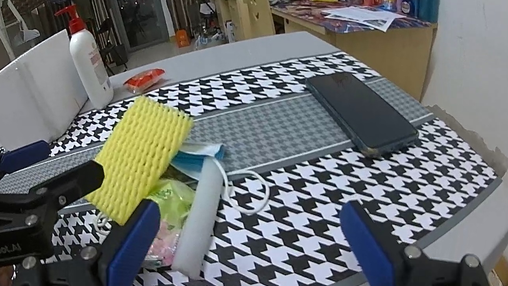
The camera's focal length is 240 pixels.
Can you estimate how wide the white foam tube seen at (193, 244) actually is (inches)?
0.8in.
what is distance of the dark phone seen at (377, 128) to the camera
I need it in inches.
9.0in.
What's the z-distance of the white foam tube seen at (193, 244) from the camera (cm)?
15.6cm.
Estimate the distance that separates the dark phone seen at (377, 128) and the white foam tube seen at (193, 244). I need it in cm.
20.6cm.
